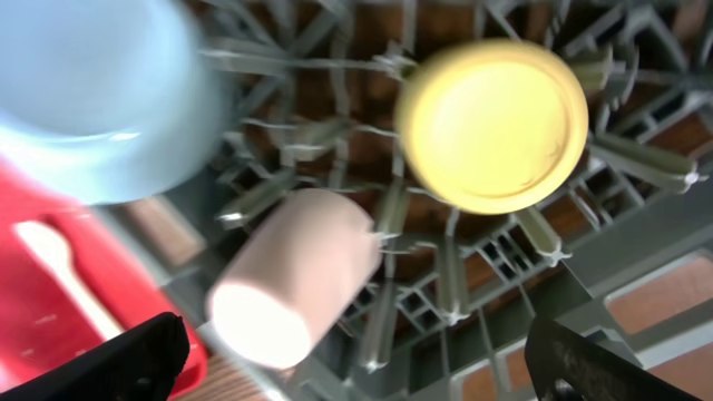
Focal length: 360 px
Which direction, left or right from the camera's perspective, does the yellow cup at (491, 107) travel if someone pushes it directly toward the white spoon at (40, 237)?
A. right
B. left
B
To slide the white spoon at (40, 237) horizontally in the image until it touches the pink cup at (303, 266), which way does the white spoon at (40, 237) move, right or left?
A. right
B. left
A
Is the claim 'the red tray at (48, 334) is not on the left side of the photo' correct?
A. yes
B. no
B
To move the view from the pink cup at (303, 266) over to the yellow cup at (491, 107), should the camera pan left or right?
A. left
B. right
B
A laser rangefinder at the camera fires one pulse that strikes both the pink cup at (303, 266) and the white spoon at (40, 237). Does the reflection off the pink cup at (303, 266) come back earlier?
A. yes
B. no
A
